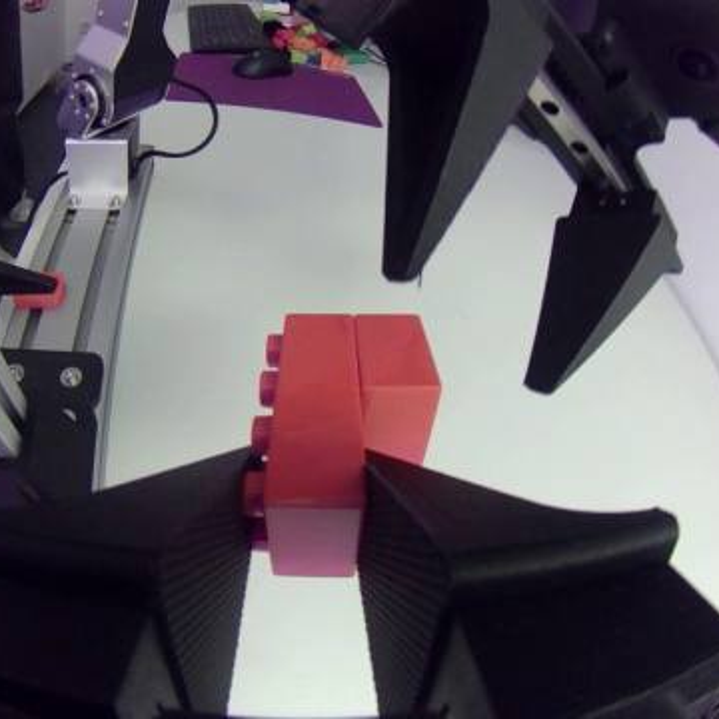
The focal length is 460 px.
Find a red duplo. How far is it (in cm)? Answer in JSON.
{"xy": [368, 400], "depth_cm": 12.3}
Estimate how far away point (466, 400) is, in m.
0.372
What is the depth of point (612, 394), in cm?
42.4
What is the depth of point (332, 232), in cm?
46.7
